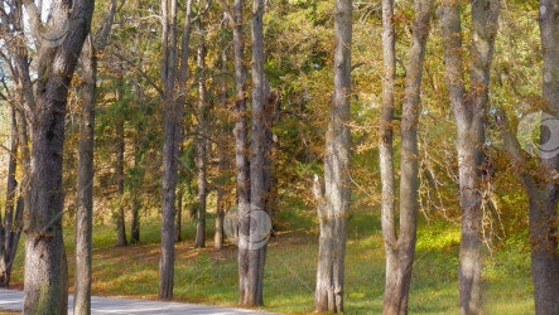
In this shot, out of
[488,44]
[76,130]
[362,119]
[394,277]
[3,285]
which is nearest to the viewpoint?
[488,44]

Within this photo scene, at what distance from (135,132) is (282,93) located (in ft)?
27.6

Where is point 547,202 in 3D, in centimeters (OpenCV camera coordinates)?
(471, 79, 1383)

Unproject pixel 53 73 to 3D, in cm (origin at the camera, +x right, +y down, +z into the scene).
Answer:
(-335, -125, 1201)

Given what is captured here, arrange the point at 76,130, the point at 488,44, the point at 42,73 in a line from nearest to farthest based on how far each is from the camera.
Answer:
1. the point at 42,73
2. the point at 488,44
3. the point at 76,130

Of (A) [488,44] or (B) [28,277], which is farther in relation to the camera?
(A) [488,44]

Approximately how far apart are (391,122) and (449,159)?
471cm

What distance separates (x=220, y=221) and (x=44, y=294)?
25.7m

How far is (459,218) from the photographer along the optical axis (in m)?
18.2

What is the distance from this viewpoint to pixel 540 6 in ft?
45.7

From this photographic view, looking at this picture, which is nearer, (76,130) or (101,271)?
(76,130)

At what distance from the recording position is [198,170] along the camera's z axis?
3715 cm

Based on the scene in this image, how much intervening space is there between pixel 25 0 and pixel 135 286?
2445 cm

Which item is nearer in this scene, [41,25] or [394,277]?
[41,25]

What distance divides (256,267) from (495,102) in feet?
39.0

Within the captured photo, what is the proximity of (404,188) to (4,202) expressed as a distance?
41.6ft

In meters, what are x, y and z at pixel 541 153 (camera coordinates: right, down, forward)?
(4.57, -0.08, 13.67)

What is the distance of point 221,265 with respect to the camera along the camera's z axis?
35321mm

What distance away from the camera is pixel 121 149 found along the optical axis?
4003 centimetres

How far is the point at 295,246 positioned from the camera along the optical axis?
1497 inches

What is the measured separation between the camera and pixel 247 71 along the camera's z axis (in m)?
35.7

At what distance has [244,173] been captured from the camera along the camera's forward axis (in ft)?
87.7

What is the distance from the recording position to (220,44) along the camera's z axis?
36720 millimetres
